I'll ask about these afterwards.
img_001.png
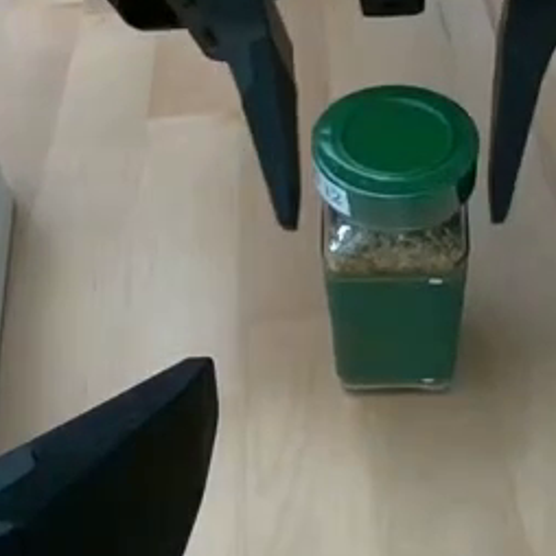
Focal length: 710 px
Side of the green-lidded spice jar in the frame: right.
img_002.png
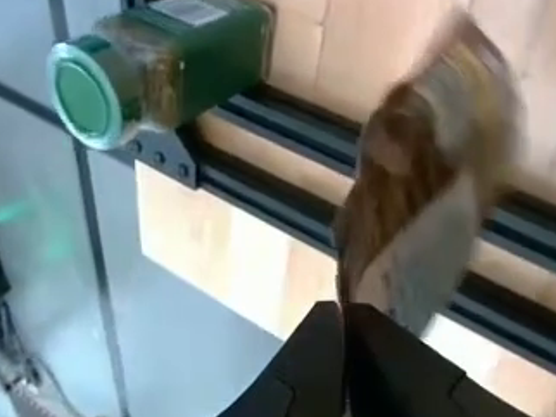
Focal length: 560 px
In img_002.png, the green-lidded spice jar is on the left.
